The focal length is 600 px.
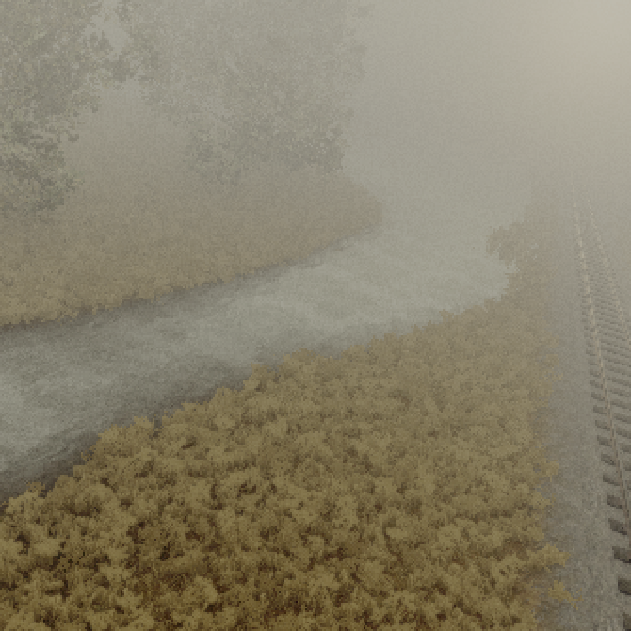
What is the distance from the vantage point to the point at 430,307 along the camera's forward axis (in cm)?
2728

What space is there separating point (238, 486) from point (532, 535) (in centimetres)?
693

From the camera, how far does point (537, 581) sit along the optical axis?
12737 mm

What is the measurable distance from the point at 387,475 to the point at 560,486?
4.77 m

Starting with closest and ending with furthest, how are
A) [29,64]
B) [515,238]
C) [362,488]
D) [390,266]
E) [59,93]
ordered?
[362,488] < [29,64] < [59,93] < [390,266] < [515,238]

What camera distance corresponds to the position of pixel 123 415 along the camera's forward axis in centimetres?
1647

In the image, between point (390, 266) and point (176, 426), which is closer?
point (176, 426)

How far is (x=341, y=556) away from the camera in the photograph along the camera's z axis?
1310 centimetres

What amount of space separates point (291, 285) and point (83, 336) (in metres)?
9.43

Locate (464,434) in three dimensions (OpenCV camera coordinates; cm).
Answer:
(443, 345, 1751)

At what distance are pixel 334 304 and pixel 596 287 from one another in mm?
16579

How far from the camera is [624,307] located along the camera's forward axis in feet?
98.0

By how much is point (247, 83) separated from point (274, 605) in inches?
1141

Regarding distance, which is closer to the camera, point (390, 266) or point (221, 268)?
point (221, 268)

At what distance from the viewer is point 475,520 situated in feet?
48.3

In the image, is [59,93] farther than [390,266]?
No

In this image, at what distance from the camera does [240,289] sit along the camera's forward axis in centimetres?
2527

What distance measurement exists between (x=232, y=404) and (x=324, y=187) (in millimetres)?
29155

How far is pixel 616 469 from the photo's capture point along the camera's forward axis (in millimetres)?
16269

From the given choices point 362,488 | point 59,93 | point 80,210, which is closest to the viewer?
point 362,488
